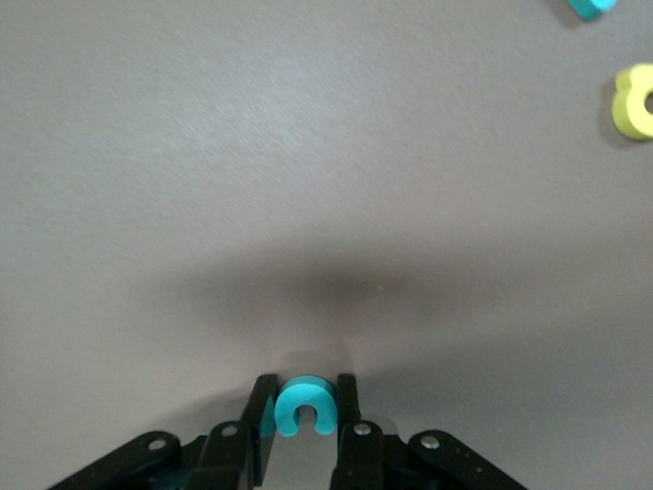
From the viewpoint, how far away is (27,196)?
0.146 m

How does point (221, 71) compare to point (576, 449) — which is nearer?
point (221, 71)

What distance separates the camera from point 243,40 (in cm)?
14.2

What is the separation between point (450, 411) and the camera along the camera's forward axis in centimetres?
16.0

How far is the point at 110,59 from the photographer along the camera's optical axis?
14.2 cm

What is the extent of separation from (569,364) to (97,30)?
0.221 metres

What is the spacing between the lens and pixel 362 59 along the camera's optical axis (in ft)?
0.474

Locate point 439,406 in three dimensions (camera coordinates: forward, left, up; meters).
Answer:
(0.160, -0.044, -0.064)

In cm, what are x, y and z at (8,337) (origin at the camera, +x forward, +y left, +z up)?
(15.1, 12.4, -3.4)

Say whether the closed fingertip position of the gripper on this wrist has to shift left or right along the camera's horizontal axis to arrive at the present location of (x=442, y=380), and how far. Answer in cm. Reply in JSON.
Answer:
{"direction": "right", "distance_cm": 5.6}

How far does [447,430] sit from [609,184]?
117 millimetres

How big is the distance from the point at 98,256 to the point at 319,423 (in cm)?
10.5

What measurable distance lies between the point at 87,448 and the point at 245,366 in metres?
0.072

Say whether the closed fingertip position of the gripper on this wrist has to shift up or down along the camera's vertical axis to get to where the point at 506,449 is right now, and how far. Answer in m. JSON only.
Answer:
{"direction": "down", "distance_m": 0.021}

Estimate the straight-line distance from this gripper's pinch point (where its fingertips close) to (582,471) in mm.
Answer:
121

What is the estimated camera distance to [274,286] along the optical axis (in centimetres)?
15.2

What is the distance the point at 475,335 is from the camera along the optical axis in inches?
6.18

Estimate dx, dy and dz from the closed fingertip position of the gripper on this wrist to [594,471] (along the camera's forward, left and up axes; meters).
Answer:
(0.001, -0.122, -0.031)

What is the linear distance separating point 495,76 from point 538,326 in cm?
9.8

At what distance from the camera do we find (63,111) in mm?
143

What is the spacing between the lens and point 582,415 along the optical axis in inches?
6.39

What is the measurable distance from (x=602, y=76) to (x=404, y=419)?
0.502 ft

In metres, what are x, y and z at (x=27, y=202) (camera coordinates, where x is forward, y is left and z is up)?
(0.146, 0.113, 0.017)
